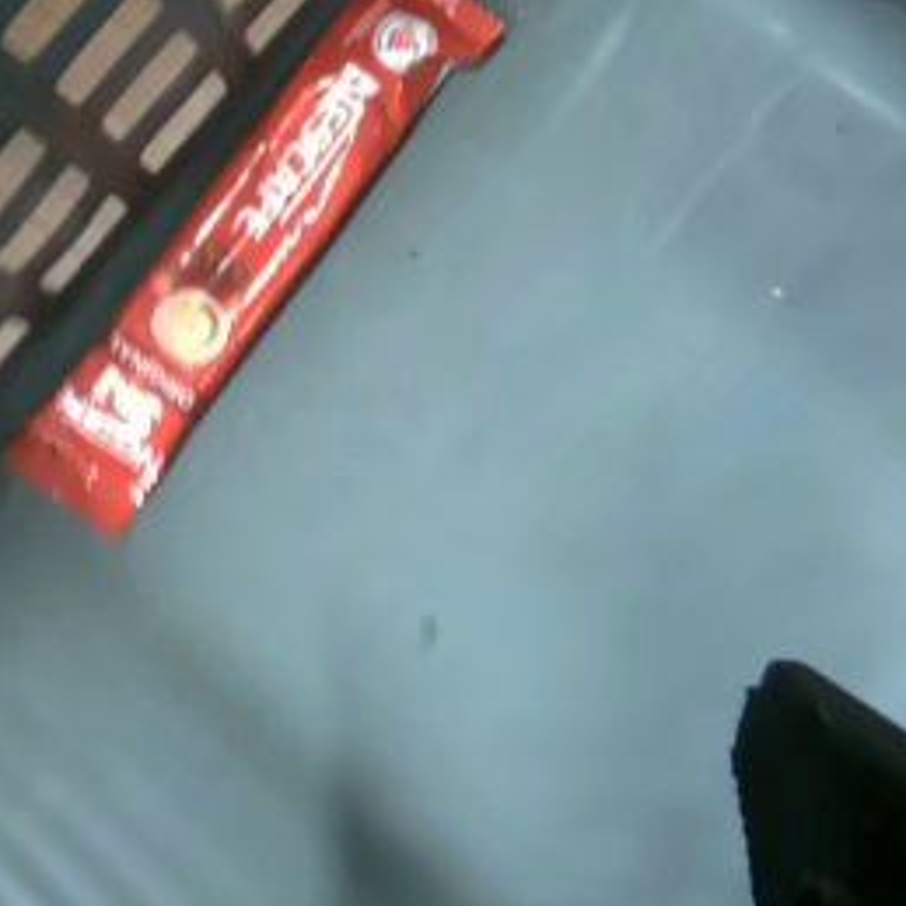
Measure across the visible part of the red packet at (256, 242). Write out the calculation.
Real size ~ 2.9 cm
Edges: (203, 202), (301, 276)
Size in pixels = sqrt((301 - 203)**2 + (276 - 202)**2) = 123 px
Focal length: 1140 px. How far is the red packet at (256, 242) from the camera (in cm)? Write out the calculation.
Distance = focal length * real size / size in pixels = 1140 * 2.9 / 123 = 26.9 cm
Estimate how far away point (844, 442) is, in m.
0.259
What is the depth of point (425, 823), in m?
0.264
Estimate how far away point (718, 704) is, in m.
0.257
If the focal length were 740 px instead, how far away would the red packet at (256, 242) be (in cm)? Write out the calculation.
Distance = focal length * real size / size in pixels = 740 * 2.9 / 123 = 17.4 cm
